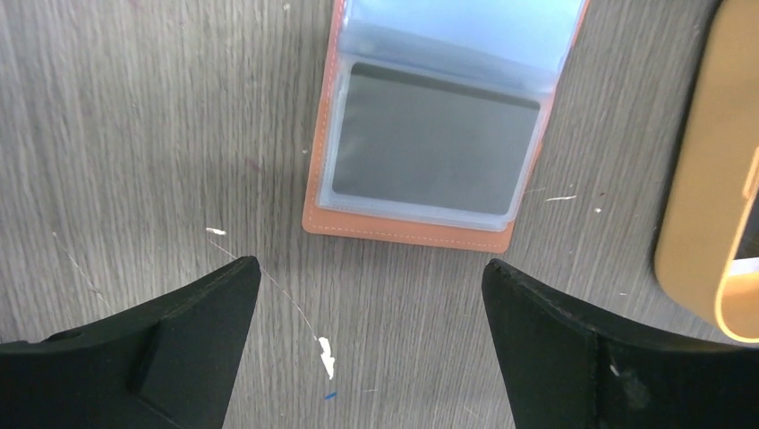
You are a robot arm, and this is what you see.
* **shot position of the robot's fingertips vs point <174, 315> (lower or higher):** Higher.
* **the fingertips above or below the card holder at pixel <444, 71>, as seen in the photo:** Below.
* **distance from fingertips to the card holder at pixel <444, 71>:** 0.09 m.
